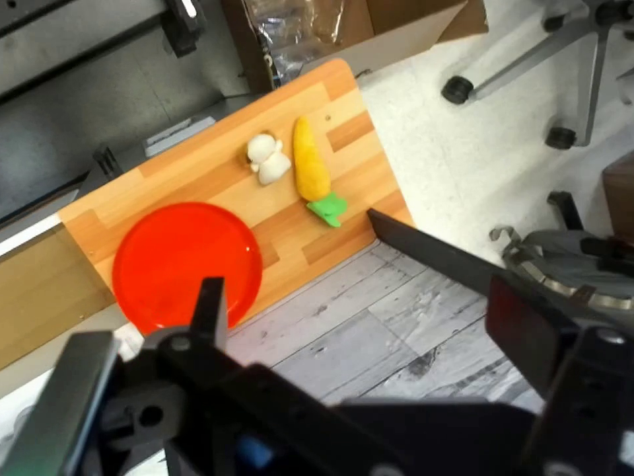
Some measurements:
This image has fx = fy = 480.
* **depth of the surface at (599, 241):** 142.0 cm
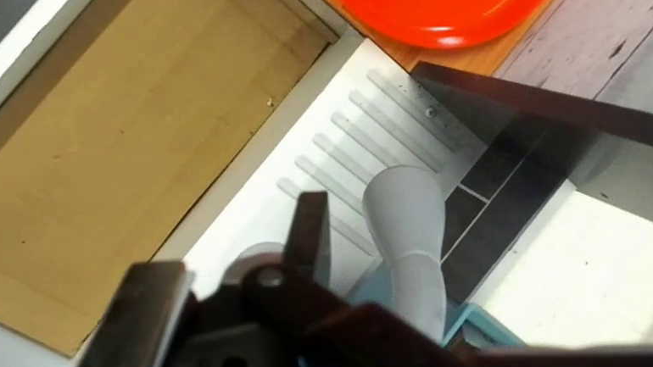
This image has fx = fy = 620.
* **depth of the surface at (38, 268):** 48.3 cm
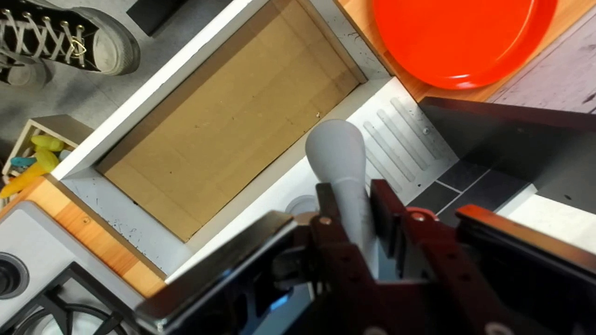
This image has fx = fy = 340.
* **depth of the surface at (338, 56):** 42.7 cm
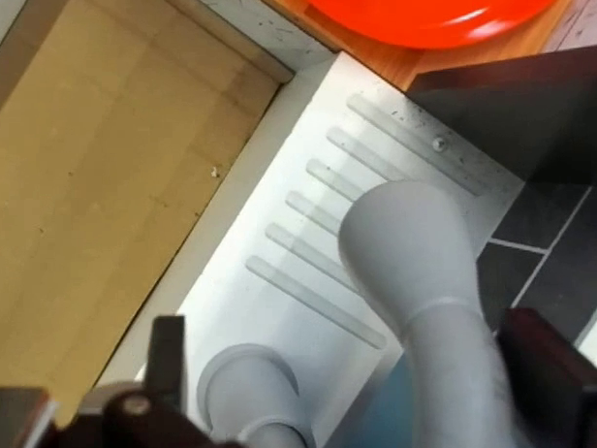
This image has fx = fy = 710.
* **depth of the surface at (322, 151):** 34.7 cm
